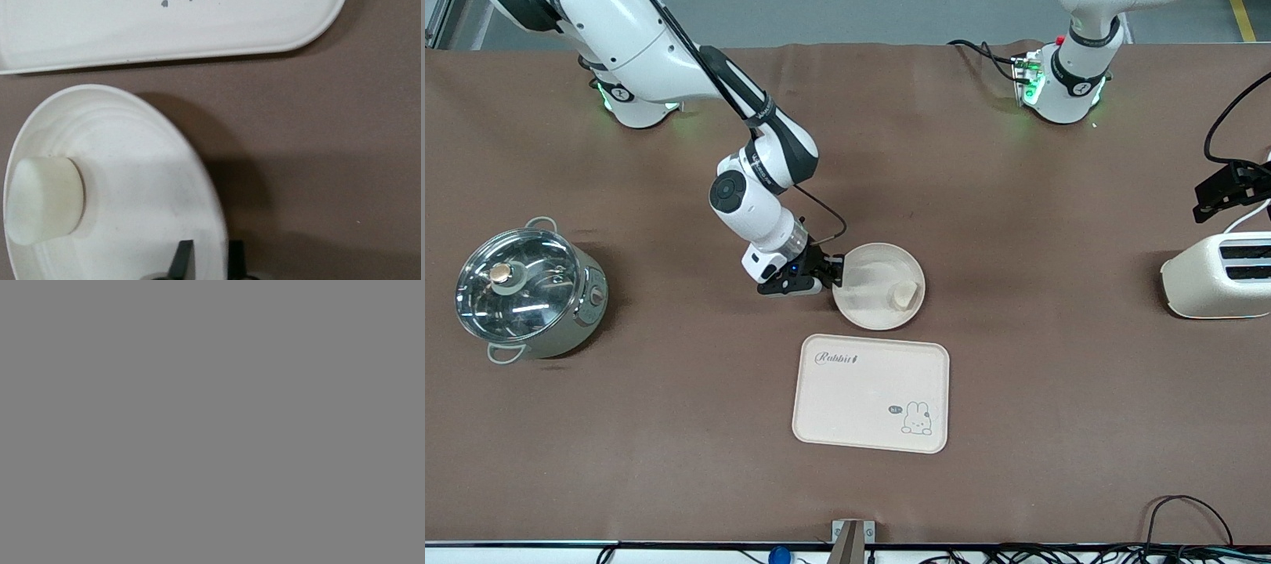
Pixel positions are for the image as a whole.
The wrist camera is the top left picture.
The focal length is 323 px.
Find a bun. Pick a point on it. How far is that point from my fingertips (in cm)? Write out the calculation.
Where the fingertips would meet: pixel (210, 259), depth ~ 16.4 cm
Bun: pixel (45, 200), depth ~ 20.9 cm
Ahead = object depth - fingertip depth = 20.9 - 16.4 = 4.5 cm
Right of the fingertips ~ -11.1 cm
Down from the fingertips ~ -2.2 cm
Distance = sqrt(ahead**2 + right**2 + down**2) = sqrt(4.5**2 + (-11.1)**2 + (-2.2)**2) = 12.2 cm
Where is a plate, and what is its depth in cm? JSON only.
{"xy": [113, 215], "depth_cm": 22.0}
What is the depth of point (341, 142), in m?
0.16
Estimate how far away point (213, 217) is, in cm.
17.4
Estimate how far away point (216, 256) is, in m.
0.18
